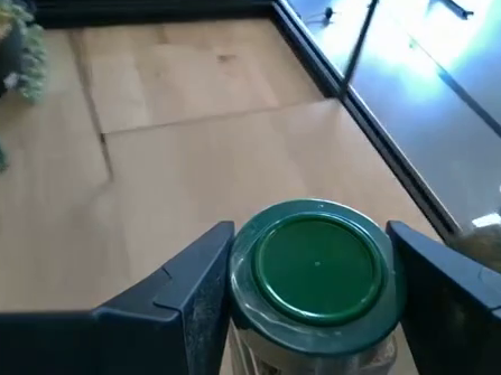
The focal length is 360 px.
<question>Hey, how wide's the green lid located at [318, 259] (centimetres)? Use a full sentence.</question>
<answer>The width across the green lid located at [318, 259] works out to 2.9 centimeters.</answer>
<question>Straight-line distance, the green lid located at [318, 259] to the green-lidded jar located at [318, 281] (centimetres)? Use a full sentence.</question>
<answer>Going straight from the green lid located at [318, 259] to the green-lidded jar located at [318, 281] covers 0.6 centimeters.</answer>
